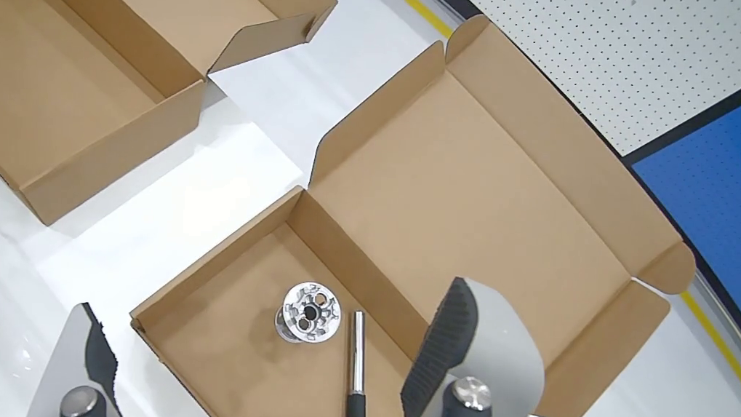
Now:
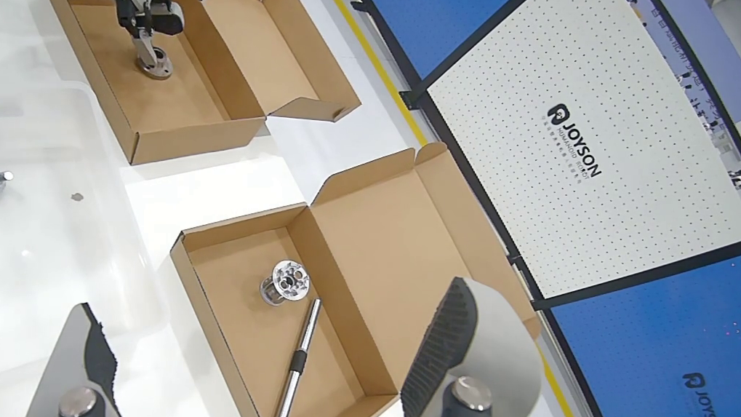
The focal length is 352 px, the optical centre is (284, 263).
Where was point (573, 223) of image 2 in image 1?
[638, 57]
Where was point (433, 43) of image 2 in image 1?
out of view
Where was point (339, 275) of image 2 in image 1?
[379, 276]
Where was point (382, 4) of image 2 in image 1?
out of view
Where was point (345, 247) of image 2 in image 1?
[377, 233]
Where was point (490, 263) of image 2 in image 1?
[598, 181]
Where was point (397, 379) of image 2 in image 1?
hidden
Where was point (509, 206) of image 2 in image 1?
[554, 60]
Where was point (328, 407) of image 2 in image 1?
out of view
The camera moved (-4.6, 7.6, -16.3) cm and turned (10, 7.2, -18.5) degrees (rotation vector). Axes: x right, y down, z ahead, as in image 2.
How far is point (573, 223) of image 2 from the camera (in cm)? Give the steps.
Match in image 1: (638, 57)
Lens distortion: too large to triangulate
Depth by eye ~ 159.6 cm
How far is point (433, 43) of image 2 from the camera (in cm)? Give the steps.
Match in image 1: out of view, so can't triangulate
Depth by eye ~ 169.1 cm
